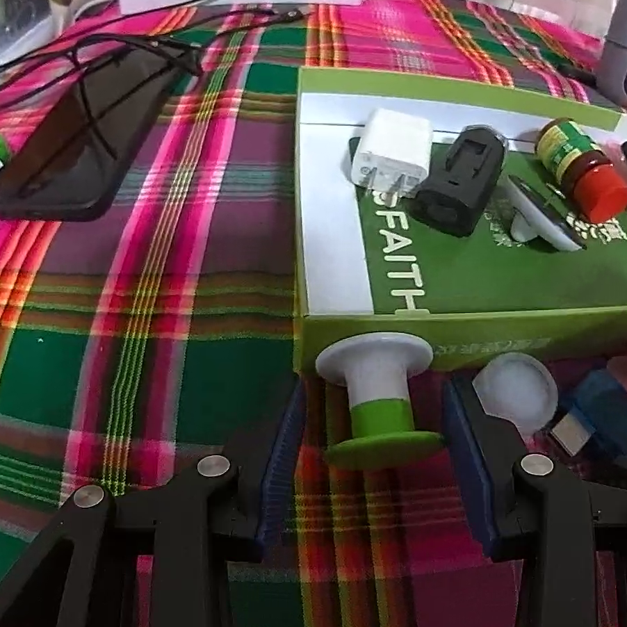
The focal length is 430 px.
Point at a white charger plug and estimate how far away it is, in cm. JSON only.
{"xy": [392, 149], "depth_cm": 17.8}
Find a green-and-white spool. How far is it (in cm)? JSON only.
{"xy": [376, 395], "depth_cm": 10.6}
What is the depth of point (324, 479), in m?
0.114
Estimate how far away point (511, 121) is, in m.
0.227
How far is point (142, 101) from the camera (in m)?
0.204
